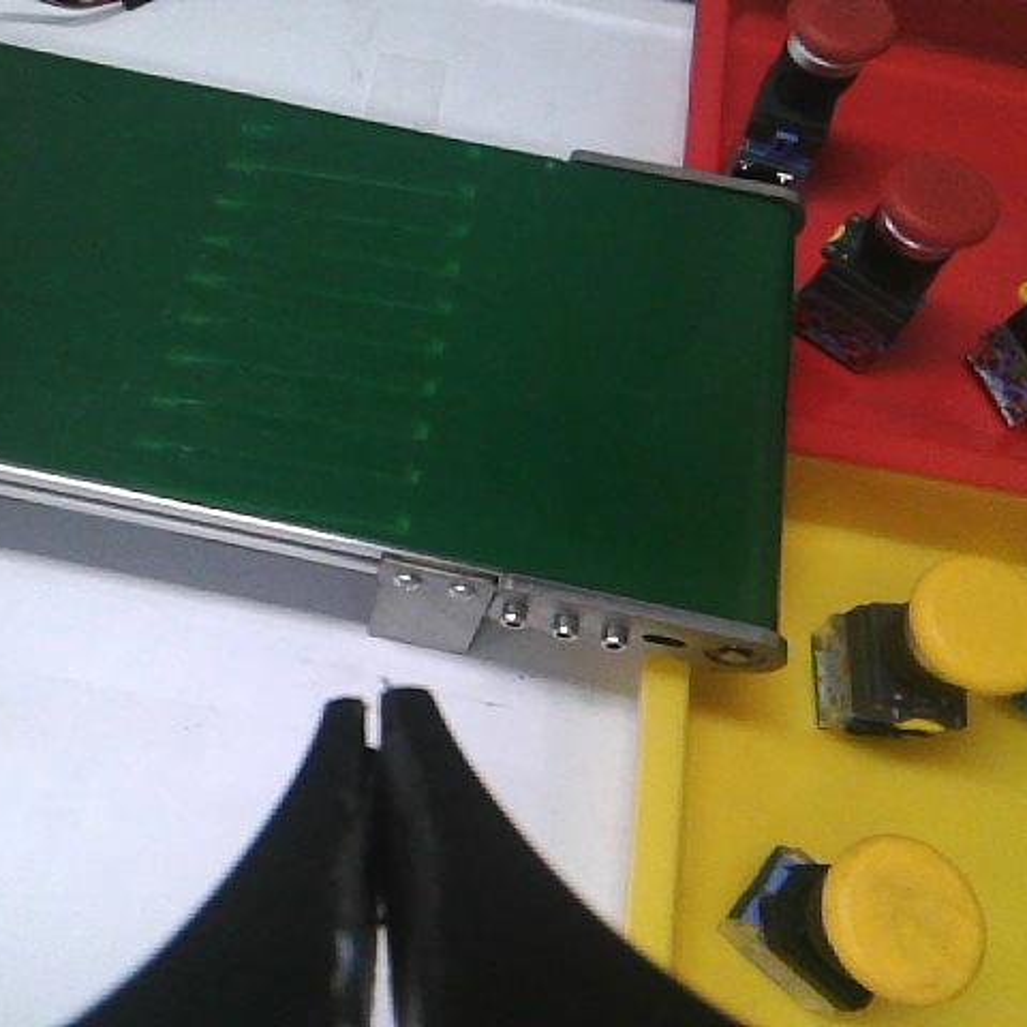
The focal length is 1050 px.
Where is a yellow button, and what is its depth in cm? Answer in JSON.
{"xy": [901, 910], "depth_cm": 25.1}
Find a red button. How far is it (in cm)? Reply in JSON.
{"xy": [940, 202], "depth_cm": 34.3}
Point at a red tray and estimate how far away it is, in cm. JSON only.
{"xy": [968, 80], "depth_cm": 47.4}
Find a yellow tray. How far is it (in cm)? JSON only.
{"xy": [769, 779], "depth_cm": 33.8}
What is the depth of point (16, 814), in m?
0.320
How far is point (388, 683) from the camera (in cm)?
34.6
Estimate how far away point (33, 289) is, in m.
0.316
